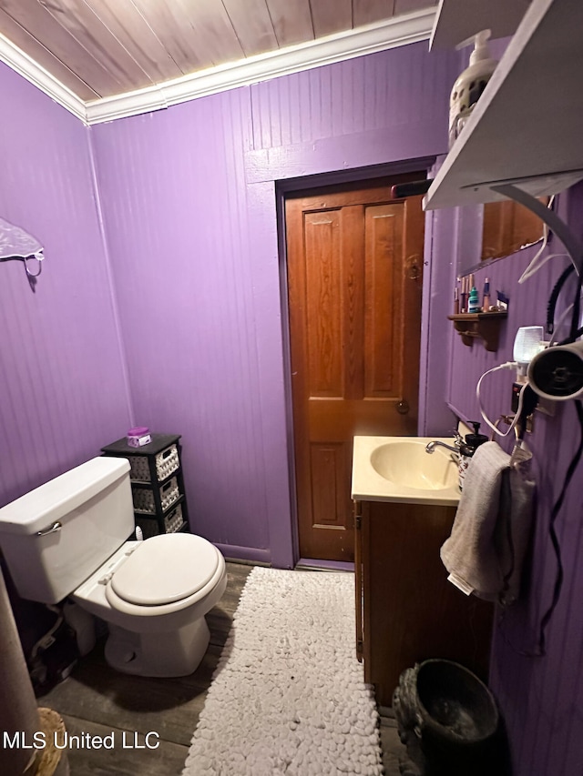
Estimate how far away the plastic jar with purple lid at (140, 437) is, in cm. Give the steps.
Edges: (127, 437), (151, 437)
Physical size: about 12.7 cm
Size in pixels = 151 - 127 = 24 px
Focal length: about 320 px
Distance = focal length * physical size / size in pixels = 320 * 12.7 / 24 = 169.3 cm
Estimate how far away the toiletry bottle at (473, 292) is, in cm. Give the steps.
Edges: (472, 276), (471, 313)
Physical size: about 11.9 cm
Size in pixels = sqrt((472 - 471)^2 + (313 - 276)^2) = 37 px
Distance = focal length * physical size / size in pixels = 320 * 11.9 / 37 = 102.9 cm
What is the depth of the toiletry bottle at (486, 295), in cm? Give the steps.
Edges: (487, 278), (485, 312)
Physical size: about 10.7 cm
Size in pixels = sqrt((487 - 485)^2 + (312 - 278)^2) = 34 px
Distance = focal length * physical size / size in pixels = 320 * 10.7 / 34 = 100.7 cm
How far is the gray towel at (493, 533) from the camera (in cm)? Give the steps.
Edges: (497, 443), (467, 595)
Physical size: about 36.8 cm
Size in pixels = sqrt((497 - 467)^2 + (595 - 443)^2) = 155 px
Distance = focal length * physical size / size in pixels = 320 * 36.8 / 155 = 76.0 cm
